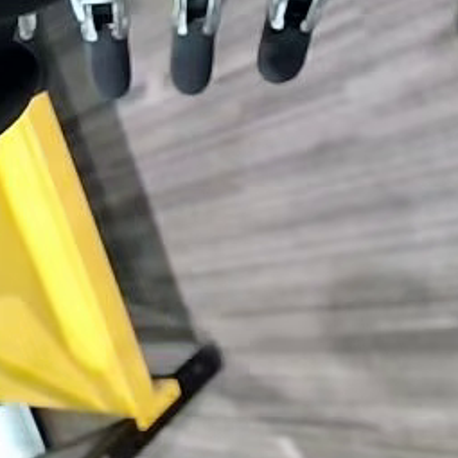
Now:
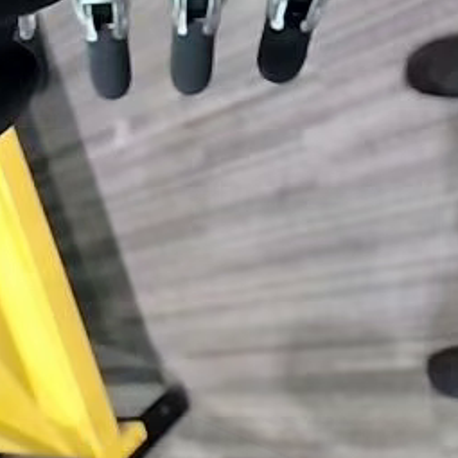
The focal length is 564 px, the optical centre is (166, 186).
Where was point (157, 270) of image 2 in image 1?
[189, 229]
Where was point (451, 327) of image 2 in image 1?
out of view
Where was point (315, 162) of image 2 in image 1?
[357, 115]
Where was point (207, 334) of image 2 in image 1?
[241, 294]
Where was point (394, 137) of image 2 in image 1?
[444, 86]
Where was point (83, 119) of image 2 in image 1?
hidden
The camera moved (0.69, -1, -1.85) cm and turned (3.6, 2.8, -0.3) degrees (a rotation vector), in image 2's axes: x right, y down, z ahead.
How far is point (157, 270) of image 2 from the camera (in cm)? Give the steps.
Match in image 1: (189, 229)
Lens distortion: small
Without the rotation = (189, 229) rotated by (-3.6, -2.8, 0.3) degrees = (161, 265)
Shift in y = 265 - 270 = -5 px, too small to triangulate
Depth by eye ≈ 84.1 cm
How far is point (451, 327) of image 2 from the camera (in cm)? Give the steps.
Match in image 1: out of view, so can't triangulate
Depth by eye ≈ 62.6 cm
